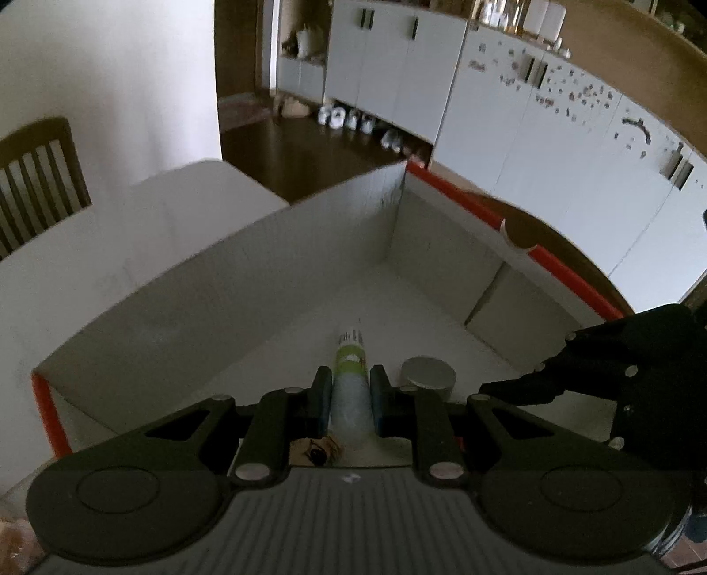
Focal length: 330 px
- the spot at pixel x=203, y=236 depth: 30.9 centimeters
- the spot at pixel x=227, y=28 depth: 191.4 centimeters
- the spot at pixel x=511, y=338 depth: 24.0 centimeters
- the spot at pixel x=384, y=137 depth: 202.9 centimeters
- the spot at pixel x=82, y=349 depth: 11.7 centimeters
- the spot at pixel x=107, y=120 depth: 69.0 centimeters
